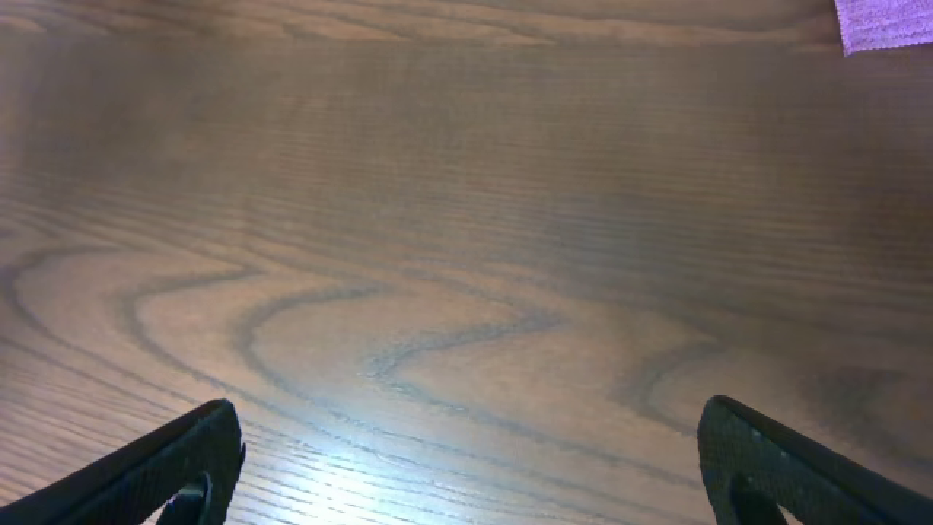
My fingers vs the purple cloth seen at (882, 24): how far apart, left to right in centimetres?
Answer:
22.8 cm right
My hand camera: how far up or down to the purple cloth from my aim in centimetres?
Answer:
8.2 cm up
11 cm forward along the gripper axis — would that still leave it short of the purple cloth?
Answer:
yep
